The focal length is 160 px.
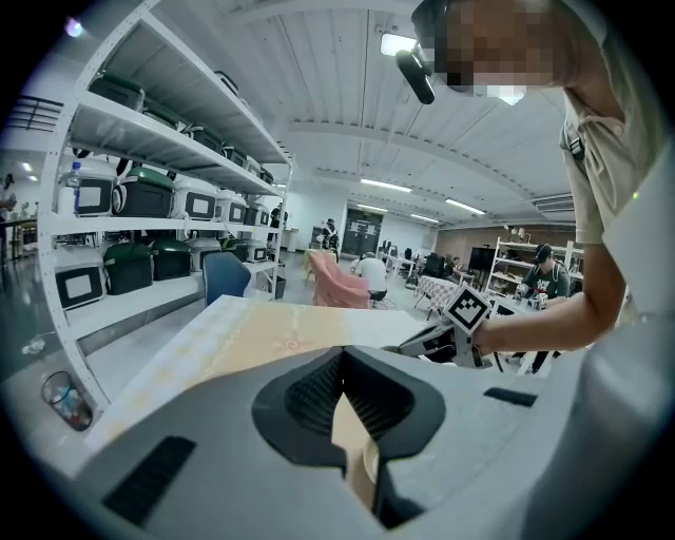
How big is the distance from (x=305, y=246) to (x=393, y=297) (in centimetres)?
318.9

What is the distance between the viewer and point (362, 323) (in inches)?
22.15

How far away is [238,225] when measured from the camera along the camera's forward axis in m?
1.122

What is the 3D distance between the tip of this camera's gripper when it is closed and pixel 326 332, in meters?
0.389

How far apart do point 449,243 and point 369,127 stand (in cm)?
442.3

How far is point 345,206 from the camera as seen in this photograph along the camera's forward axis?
15.656 ft

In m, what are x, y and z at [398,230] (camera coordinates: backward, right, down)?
(-4.859, 1.880, -1.208)

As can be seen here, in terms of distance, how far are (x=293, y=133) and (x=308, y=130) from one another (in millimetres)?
326

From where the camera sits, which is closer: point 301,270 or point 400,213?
point 301,270

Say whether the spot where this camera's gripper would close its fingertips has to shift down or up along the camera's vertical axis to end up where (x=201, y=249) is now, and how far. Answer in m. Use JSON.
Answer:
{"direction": "up", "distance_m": 0.199}

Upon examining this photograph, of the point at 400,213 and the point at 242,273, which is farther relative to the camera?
the point at 400,213

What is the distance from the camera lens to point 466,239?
4.526 m

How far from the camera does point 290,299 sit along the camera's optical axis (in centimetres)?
249.8

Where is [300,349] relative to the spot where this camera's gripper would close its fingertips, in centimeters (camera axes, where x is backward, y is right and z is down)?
(-26.1, -10.7, 15.2)

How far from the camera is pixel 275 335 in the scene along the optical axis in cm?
40.3

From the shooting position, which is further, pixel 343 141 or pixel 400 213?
pixel 400 213

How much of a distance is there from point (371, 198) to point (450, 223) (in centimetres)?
277.2

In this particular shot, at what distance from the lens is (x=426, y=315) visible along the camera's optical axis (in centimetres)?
277.4

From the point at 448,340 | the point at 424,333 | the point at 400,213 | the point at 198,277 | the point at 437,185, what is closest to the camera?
the point at 448,340

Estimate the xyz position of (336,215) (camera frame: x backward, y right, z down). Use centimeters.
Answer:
(-487.2, -7.1, -165.3)

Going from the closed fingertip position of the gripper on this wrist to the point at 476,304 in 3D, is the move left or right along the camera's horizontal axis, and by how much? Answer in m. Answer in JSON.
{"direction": "right", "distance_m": 0.227}

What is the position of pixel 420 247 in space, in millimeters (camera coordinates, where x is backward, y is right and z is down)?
(-4899, 2661, -687)

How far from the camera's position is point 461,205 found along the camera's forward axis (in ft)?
11.295

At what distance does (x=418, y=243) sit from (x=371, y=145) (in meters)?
3.389

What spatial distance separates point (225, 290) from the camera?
3.157 ft

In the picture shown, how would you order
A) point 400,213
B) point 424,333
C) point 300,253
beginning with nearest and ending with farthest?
1. point 424,333
2. point 400,213
3. point 300,253

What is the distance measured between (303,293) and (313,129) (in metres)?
2.852
